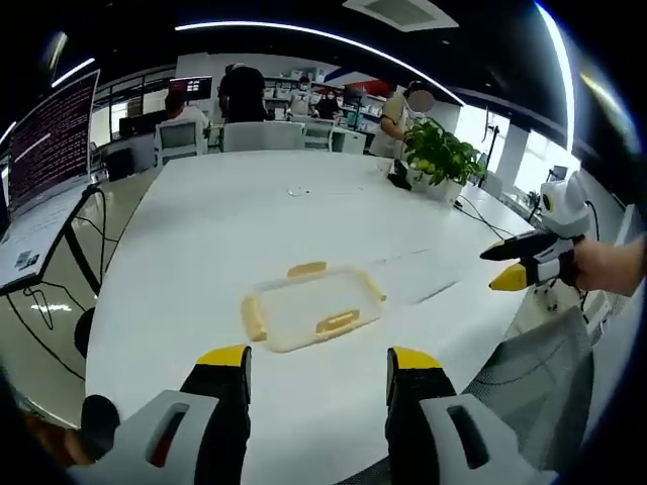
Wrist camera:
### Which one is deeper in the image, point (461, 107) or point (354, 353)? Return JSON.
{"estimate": "point (461, 107)"}

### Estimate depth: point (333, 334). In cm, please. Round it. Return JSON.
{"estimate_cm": 25}

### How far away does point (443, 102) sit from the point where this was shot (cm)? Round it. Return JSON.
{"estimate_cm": 443}

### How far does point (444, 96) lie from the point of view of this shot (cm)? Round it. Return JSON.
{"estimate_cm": 424}

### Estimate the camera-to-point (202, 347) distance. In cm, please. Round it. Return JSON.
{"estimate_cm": 21}

